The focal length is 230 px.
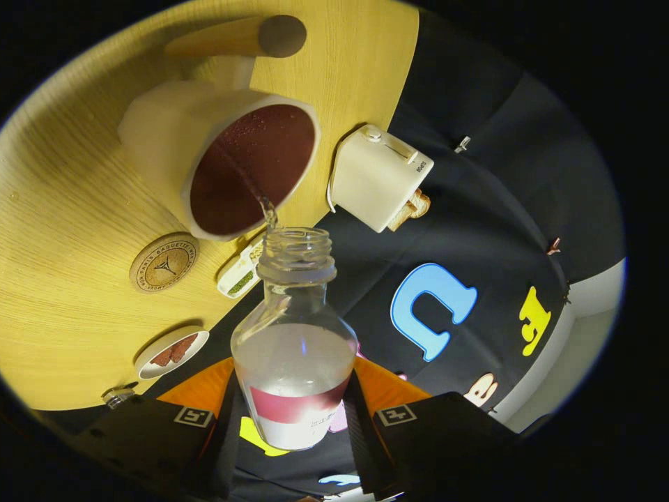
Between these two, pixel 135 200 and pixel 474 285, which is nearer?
pixel 135 200

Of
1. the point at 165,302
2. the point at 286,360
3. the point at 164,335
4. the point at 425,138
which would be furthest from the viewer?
the point at 425,138

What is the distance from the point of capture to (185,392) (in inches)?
2.67

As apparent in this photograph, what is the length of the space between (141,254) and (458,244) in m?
0.888

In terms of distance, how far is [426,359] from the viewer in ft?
2.103

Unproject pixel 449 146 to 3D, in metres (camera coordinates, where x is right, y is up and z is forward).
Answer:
(0.559, 0.558, 0.865)

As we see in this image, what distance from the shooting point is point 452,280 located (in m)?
0.725

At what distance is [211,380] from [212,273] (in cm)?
29.0

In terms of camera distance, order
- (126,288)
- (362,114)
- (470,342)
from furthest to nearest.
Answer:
(470,342) → (362,114) → (126,288)

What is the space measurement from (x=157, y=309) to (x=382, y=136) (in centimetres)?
50.7

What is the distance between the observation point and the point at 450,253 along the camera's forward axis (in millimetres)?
752

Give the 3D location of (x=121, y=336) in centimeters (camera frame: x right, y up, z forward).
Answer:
(-27.7, -13.0, 18.1)

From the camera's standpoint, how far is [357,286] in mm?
683

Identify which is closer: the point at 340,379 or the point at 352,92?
the point at 340,379

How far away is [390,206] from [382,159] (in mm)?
105

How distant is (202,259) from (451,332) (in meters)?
0.780

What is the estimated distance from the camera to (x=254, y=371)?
0.080 meters

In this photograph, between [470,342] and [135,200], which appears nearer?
[135,200]

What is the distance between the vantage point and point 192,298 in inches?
12.84

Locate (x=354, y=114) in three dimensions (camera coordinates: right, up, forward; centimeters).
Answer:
(4.9, 29.2, 35.6)

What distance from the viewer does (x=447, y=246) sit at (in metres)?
0.758

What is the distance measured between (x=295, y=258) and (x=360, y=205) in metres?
0.417

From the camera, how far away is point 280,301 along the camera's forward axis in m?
0.089
